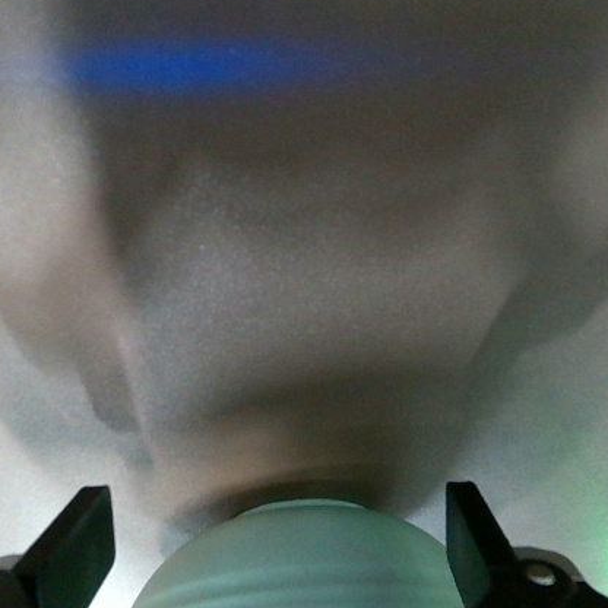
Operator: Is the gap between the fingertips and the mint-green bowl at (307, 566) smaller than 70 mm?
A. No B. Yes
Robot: B
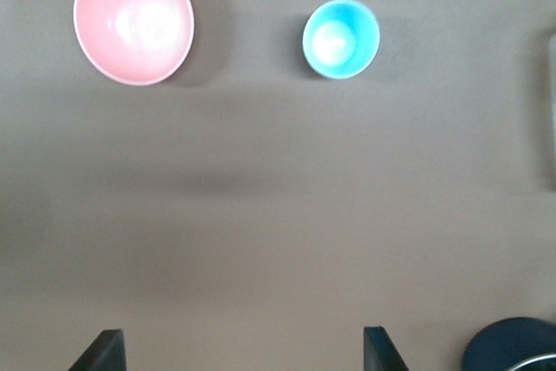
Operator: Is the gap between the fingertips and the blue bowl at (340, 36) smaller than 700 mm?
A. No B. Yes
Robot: B
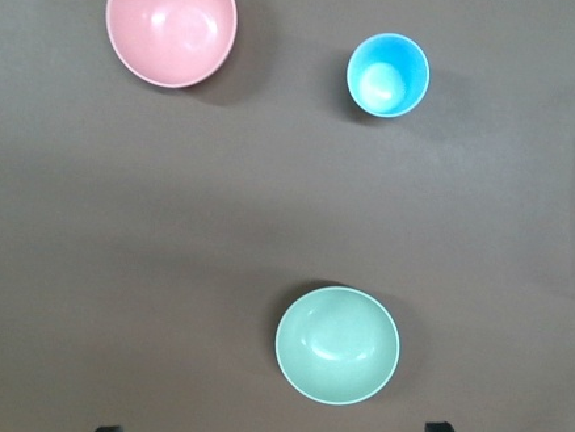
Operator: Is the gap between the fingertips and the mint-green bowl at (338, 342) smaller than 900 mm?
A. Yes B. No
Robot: A
